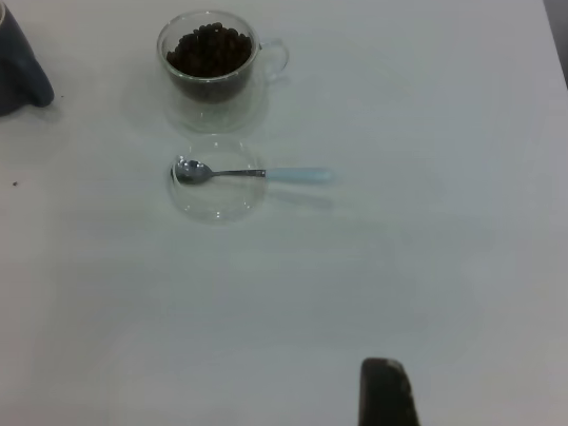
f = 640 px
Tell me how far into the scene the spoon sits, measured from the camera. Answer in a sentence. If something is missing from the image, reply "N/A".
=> The spoon sits about 0.579 meters away.
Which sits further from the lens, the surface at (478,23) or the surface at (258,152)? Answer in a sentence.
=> The surface at (478,23) is further away.
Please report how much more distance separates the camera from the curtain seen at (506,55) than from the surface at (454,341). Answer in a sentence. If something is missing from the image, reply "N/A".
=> N/A
